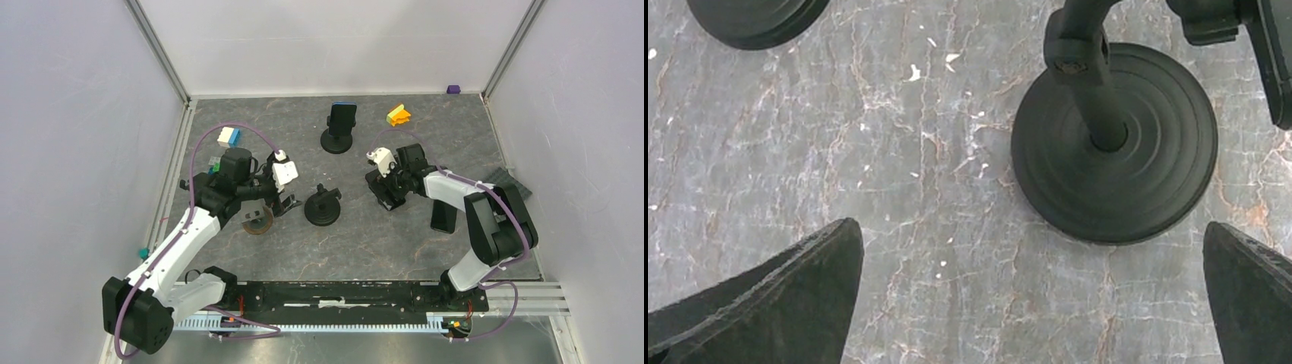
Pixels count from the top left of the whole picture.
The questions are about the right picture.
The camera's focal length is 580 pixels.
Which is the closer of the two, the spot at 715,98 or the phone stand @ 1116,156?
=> the phone stand @ 1116,156
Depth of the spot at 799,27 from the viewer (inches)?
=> roughly 15.6 in
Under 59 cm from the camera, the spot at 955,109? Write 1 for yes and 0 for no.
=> 1
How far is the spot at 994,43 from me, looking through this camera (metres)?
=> roughly 0.352 m
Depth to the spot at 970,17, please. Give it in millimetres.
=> roughly 360 mm
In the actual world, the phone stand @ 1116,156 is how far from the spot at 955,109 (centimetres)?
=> roughly 10.5 cm
